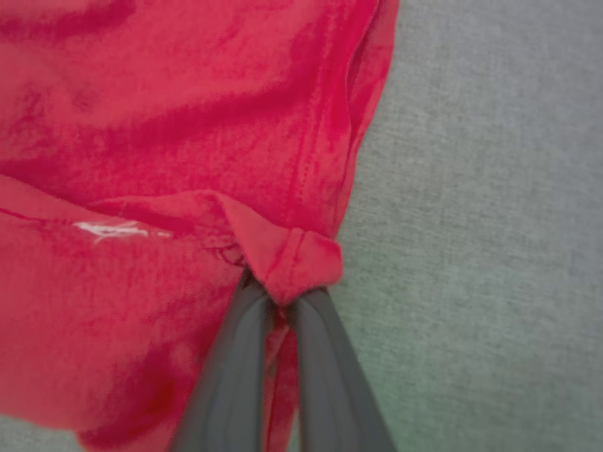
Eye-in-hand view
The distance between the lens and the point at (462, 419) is 10.5 cm.
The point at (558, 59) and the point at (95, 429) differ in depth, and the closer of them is the point at (95, 429).
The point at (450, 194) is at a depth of 11.8 cm.
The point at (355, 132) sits 11.4 cm from the camera.
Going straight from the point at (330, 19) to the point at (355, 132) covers 4.2 cm.
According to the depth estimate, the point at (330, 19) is 11.2 cm from the camera.
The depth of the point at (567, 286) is 11.8 cm.
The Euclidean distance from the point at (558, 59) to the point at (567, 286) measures 10.2 cm.
